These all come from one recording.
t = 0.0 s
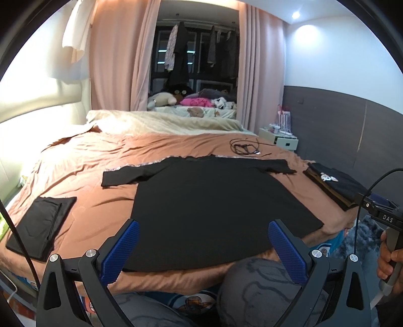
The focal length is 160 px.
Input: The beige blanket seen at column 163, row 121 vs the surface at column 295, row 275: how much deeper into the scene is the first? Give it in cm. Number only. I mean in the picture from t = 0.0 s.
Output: 121.1
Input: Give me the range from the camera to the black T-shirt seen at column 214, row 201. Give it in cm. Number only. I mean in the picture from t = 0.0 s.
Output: 48.0
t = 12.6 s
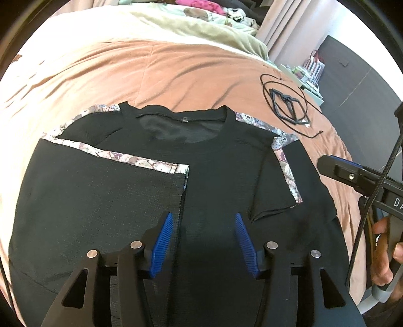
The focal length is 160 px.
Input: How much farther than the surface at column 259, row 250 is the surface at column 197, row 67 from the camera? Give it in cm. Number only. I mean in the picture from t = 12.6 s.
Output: 23.8
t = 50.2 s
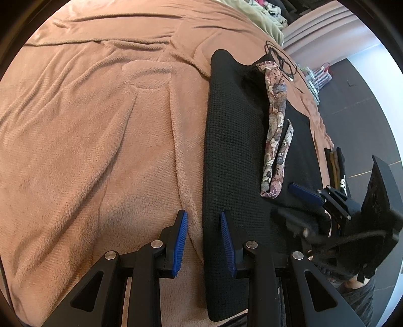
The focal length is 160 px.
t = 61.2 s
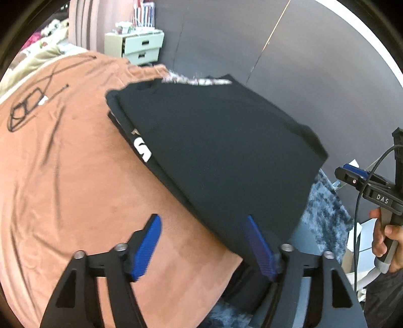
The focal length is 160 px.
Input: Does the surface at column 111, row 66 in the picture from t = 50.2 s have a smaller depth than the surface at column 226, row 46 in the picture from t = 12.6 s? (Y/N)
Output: Y
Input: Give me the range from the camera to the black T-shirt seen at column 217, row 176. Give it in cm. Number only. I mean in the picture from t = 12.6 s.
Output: 19.6
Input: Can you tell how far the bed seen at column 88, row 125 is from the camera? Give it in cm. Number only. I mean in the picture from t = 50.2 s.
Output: 8.6
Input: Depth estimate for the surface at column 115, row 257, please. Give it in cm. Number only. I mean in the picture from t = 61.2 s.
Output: 6.1
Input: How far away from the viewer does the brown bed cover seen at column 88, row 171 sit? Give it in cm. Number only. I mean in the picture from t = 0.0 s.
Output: 61.4
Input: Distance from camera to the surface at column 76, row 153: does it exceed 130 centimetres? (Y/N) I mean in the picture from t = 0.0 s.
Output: N
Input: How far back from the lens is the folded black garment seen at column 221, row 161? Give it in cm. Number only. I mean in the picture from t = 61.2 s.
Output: 18.4
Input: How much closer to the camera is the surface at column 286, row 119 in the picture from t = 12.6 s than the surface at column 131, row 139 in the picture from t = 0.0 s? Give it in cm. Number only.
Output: 65.6
